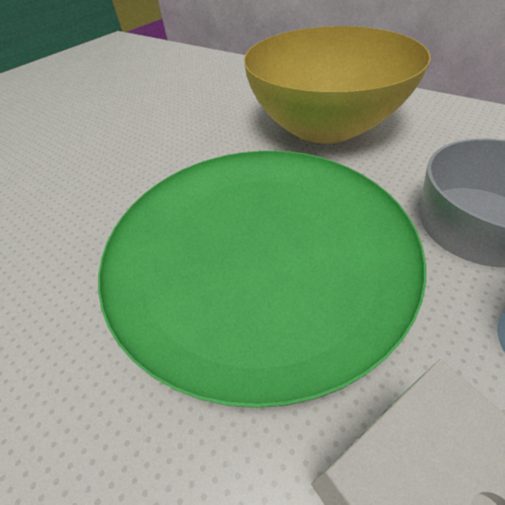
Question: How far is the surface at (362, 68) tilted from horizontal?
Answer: 58 degrees

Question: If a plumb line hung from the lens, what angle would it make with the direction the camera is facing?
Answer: 40 degrees

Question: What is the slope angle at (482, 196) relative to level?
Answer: 0 degrees

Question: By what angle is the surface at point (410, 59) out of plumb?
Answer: 15 degrees

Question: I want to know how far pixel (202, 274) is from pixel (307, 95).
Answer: 0.192 m

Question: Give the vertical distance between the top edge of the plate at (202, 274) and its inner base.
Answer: 0.020 m

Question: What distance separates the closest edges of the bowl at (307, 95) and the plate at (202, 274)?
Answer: 0.028 m

